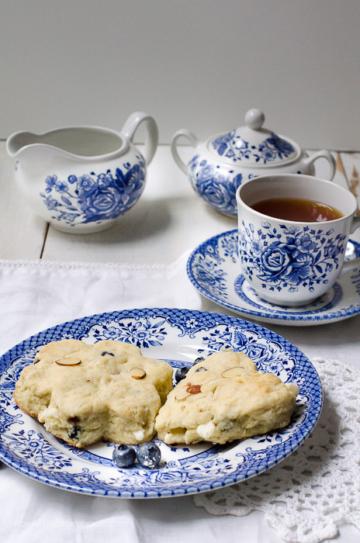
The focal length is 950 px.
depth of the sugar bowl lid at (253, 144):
80.7 cm
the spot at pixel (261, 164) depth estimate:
80.2 cm
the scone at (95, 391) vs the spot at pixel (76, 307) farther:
the spot at pixel (76, 307)
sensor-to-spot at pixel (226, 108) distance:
100.8 cm
